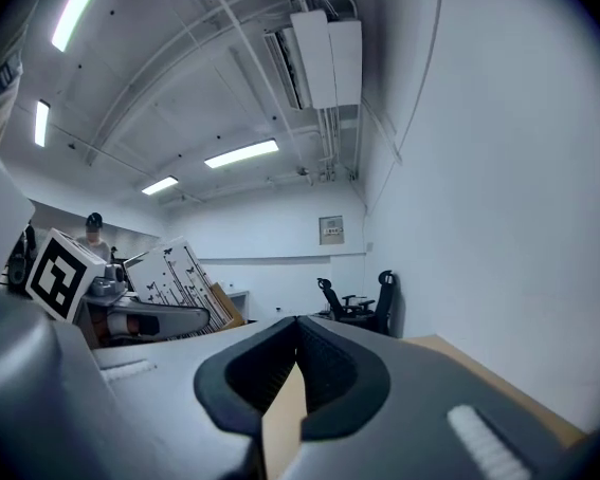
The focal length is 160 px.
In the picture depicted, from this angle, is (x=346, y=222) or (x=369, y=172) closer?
(x=369, y=172)

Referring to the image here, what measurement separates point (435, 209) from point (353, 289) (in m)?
2.198

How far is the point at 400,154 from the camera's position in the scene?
1.118m

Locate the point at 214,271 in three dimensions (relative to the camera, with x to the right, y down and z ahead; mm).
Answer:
(-2075, 759, 3563)

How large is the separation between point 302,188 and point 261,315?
2.778 meters

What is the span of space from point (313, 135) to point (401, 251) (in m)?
2.090

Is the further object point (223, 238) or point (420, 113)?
point (223, 238)

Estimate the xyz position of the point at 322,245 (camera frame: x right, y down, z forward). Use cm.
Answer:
(41.3, 10.8, 295.7)

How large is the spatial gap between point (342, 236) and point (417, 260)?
6.146ft

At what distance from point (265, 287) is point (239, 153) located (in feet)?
8.154

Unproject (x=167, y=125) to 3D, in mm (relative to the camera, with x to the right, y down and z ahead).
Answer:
(-2110, -1849, 1775)

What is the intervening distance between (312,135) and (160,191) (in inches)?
168.92

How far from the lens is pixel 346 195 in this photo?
9.791 feet

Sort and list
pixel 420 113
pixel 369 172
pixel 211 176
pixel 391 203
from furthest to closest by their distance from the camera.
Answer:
pixel 211 176
pixel 369 172
pixel 391 203
pixel 420 113

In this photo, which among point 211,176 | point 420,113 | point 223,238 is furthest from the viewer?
point 223,238

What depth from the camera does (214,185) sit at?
337.0 cm

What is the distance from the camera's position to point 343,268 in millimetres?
2804

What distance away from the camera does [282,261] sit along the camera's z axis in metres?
3.183

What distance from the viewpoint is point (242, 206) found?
3.523 metres

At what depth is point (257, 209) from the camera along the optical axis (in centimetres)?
341.6

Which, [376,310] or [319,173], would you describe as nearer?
[376,310]

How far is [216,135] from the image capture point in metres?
2.211

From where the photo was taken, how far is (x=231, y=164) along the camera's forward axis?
2.831 meters
